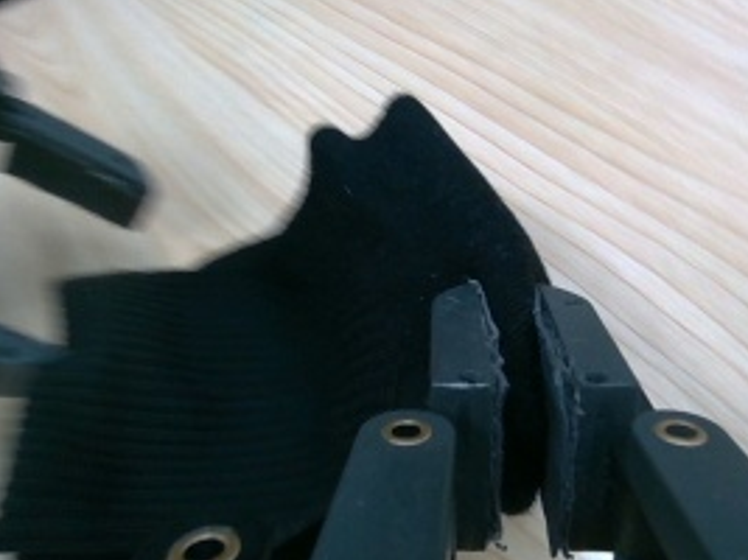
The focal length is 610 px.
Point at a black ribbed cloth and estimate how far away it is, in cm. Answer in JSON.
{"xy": [236, 359], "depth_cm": 15.3}
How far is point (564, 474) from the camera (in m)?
0.08
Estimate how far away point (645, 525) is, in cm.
6.6
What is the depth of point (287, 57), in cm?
27.3
